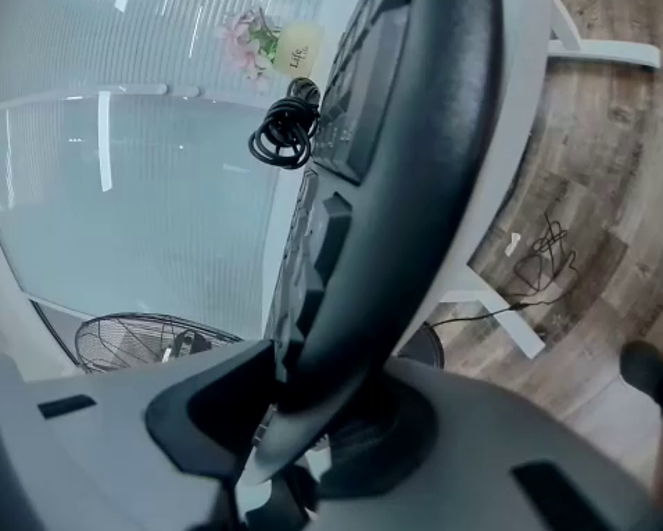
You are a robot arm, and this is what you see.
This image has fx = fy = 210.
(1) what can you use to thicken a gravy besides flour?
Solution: cornstarch mixed with cold water
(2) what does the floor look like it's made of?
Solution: it looks like wood or wood-look planks.
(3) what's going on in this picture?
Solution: a gripper is holding a black keyboard with its cable bundled up, above a white table, with a fan and some pink flowers nearby.
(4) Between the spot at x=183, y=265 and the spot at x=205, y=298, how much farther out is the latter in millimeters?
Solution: 122
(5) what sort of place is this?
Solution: an indoor room, maybe an office
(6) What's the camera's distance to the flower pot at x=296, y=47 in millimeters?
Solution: 252
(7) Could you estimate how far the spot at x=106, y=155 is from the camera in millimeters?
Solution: 356
